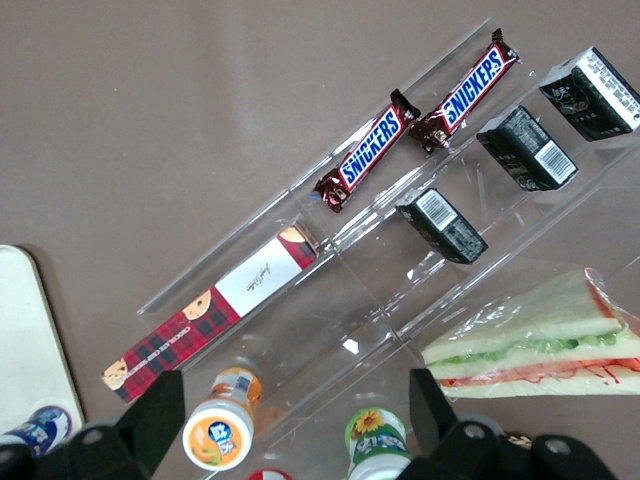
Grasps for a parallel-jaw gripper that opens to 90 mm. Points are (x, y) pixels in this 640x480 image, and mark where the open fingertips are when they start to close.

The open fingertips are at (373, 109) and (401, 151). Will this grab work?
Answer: Yes

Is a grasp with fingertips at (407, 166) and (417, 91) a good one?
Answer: Yes

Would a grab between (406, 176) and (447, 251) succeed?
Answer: No

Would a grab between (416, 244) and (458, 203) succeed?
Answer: Yes

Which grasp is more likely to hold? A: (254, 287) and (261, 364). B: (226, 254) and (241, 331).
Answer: B

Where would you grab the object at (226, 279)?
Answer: [[197, 284], [236, 332]]

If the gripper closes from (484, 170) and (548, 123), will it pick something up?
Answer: Yes

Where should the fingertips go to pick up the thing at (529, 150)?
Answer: [[497, 185], [554, 127]]

